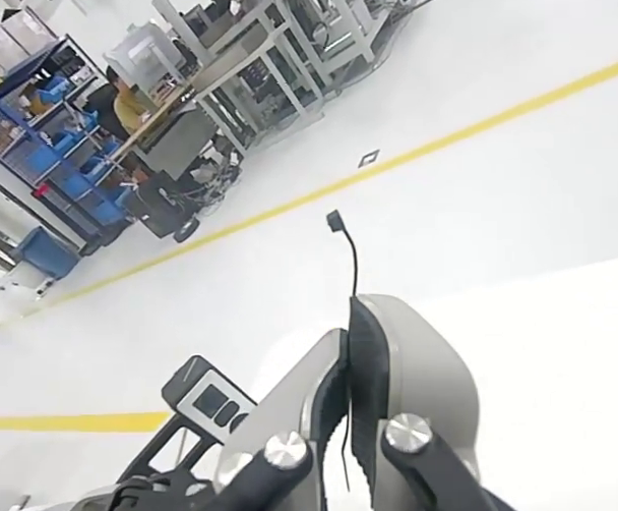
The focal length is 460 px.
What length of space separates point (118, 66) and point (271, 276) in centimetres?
271.6

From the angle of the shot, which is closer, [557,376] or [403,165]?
[557,376]

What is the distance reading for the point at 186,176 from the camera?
425.3 centimetres

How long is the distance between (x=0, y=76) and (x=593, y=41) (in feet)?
16.048

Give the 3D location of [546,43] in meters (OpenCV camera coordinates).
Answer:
(1.186, -1.021, 2.322)

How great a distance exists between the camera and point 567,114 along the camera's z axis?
1.816 metres

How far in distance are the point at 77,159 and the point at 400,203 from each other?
3.948 meters

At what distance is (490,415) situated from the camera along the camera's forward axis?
34.8cm

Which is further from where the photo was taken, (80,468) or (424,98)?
(424,98)

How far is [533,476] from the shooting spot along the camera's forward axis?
29.1 centimetres

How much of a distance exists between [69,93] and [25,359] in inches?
103.76

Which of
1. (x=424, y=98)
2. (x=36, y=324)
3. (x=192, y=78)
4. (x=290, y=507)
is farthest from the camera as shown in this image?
(x=36, y=324)

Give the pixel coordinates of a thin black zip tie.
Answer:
(335, 221)

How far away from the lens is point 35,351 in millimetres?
3986

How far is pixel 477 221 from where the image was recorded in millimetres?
1677

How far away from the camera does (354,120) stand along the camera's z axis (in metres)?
3.226

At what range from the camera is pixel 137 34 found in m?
4.217

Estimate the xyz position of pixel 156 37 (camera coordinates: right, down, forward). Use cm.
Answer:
(-125.6, -178.4, 428.8)
